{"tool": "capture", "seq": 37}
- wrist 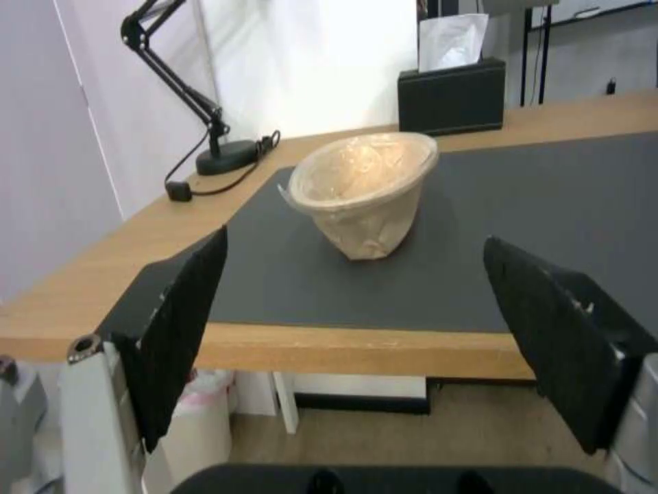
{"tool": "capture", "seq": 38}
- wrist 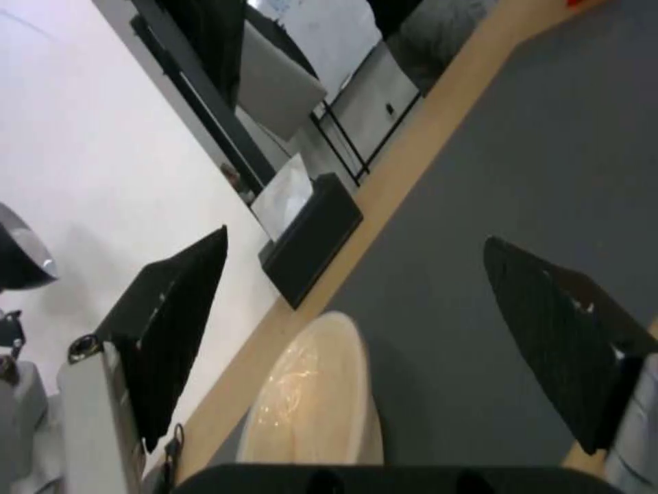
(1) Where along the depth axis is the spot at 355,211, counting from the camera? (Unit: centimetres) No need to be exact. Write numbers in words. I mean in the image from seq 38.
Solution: sixty-six centimetres
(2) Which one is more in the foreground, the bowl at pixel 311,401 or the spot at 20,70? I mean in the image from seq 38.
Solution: the bowl at pixel 311,401
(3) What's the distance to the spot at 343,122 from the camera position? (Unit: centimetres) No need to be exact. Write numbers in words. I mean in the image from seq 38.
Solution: two hundred ninety-two centimetres
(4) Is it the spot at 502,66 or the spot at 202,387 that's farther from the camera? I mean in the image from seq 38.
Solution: the spot at 202,387
